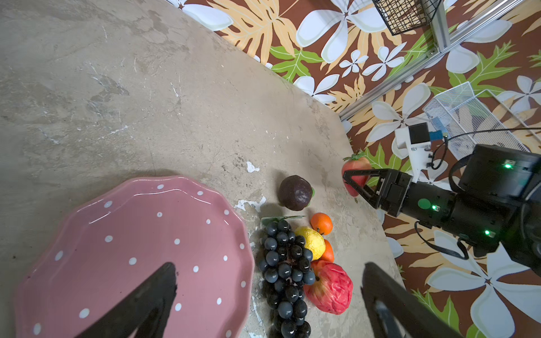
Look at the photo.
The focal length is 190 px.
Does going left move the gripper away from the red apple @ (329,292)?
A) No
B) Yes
B

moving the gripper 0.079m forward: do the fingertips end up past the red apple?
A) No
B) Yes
A

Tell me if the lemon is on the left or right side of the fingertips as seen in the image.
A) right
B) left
A

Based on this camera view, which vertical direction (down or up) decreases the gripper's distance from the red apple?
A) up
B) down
B

